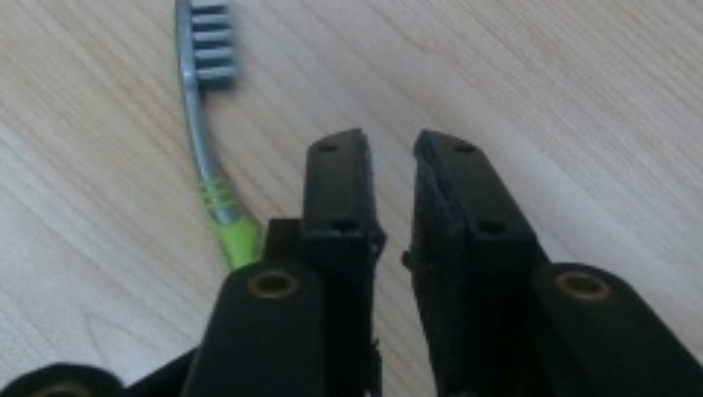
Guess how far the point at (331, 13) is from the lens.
19.9 centimetres.
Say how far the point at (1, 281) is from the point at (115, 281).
3.1 centimetres.
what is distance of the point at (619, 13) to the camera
21.3 centimetres.
